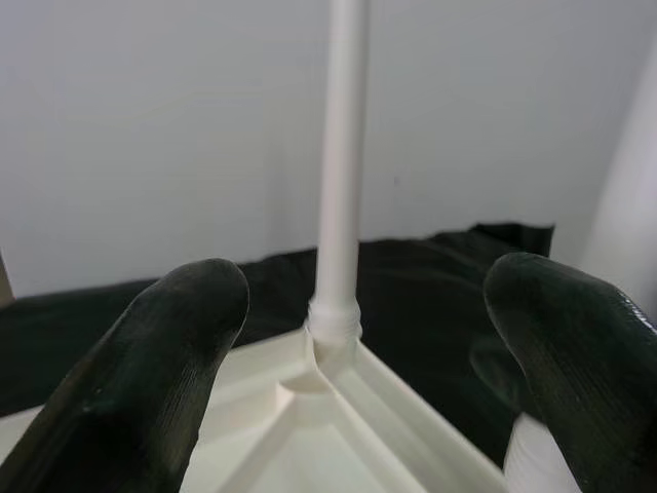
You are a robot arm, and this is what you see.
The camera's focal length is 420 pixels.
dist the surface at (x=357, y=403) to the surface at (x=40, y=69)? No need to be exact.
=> 0.43 metres
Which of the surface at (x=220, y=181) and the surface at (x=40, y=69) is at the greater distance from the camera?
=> the surface at (x=220, y=181)
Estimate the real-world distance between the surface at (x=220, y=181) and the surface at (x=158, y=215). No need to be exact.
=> 0.08 metres
